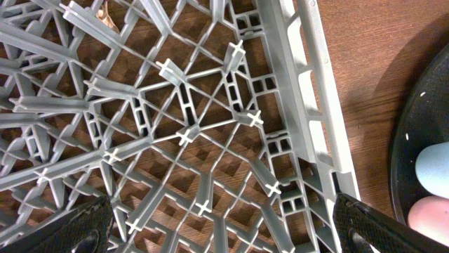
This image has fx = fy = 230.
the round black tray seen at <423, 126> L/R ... right
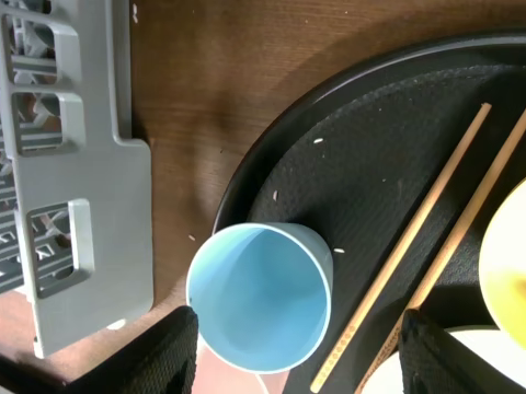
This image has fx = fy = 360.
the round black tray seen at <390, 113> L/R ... right
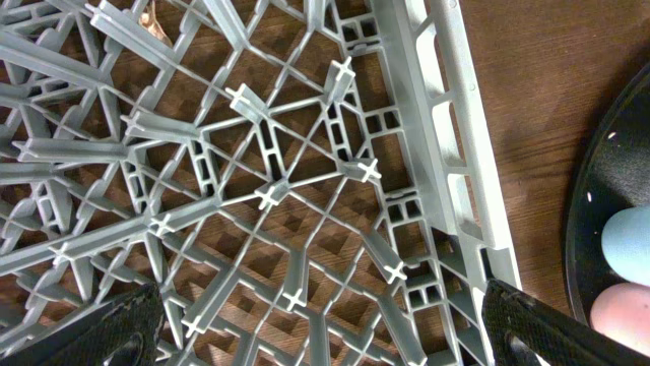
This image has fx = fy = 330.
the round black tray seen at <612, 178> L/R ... right
